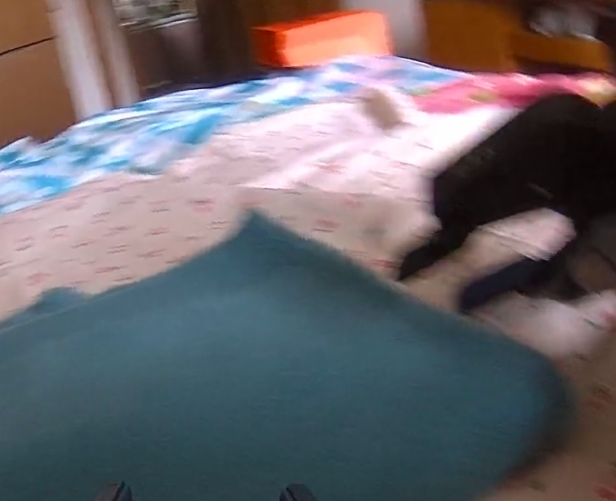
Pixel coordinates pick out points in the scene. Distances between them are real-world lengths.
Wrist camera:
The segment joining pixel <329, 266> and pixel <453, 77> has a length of 74.4 centimetres.
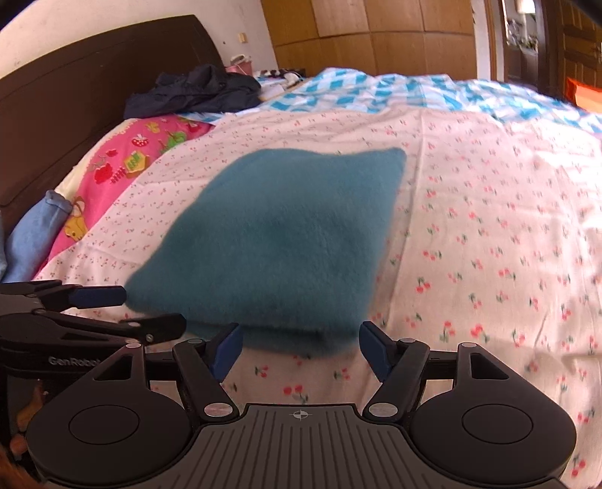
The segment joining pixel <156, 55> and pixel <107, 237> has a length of 100.5 centimetres.
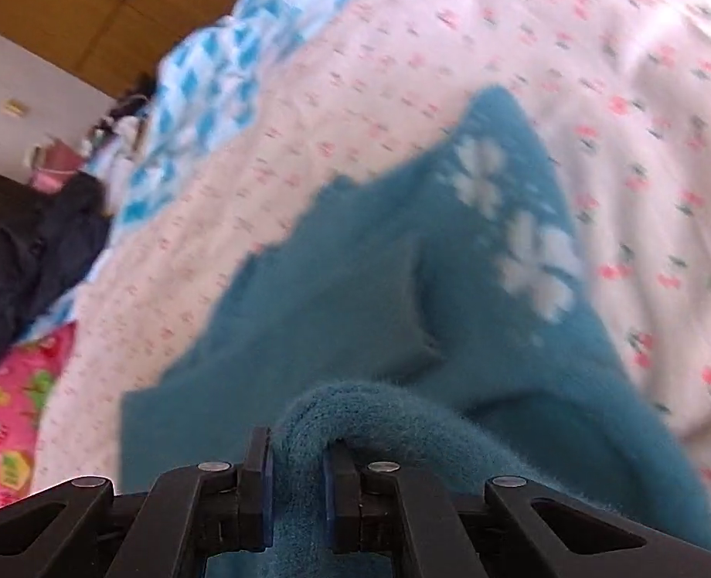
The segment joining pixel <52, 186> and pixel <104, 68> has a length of 95.5 centimetres.
